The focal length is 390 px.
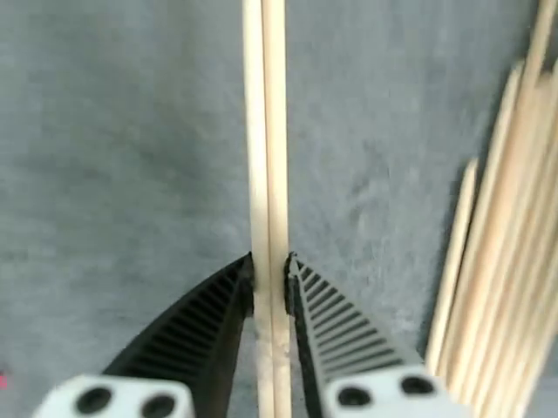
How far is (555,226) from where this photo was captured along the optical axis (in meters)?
0.166

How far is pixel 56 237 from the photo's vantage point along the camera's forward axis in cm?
23.0

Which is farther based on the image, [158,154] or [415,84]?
[158,154]

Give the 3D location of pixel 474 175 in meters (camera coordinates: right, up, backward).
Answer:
(0.085, 0.014, -0.172)

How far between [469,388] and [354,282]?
0.070m

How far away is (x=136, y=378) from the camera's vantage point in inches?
3.14

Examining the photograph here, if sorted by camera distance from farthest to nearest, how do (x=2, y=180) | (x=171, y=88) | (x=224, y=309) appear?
1. (x=2, y=180)
2. (x=171, y=88)
3. (x=224, y=309)

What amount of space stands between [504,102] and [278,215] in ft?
0.371

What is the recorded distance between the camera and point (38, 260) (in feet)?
0.769

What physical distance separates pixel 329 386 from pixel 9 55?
250 millimetres

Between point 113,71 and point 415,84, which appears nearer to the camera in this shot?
point 415,84

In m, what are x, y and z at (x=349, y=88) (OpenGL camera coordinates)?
(0.032, 0.055, -0.180)

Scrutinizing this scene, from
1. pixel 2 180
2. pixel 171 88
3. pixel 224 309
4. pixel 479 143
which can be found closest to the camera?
pixel 224 309

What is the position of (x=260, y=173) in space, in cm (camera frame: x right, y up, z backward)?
(-0.6, 1.0, -12.0)

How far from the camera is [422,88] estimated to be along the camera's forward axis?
17.3 centimetres

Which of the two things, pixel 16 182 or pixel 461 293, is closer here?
pixel 461 293

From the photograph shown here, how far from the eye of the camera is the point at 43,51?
0.217 m

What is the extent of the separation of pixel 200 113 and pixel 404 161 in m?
0.102

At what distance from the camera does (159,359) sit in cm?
8.6

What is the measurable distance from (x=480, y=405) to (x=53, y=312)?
234 millimetres

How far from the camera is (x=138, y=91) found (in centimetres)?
20.6

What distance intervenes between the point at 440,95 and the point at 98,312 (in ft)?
0.698

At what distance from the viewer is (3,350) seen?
0.811ft
